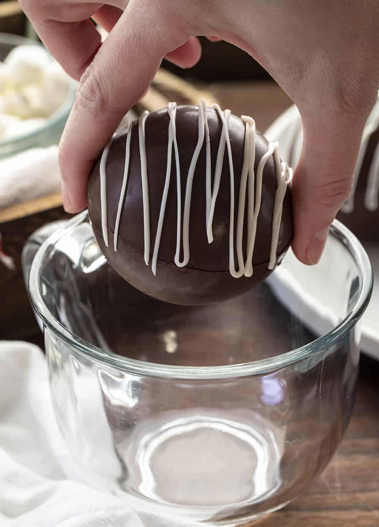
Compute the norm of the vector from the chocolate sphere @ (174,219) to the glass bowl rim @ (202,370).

47 millimetres.

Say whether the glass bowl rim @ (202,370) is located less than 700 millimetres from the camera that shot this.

Yes.

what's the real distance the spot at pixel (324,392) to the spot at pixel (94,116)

118 millimetres.

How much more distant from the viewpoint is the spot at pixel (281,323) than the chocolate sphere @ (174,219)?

98 millimetres.

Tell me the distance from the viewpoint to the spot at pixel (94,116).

319 millimetres.

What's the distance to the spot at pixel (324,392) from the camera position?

342 millimetres.

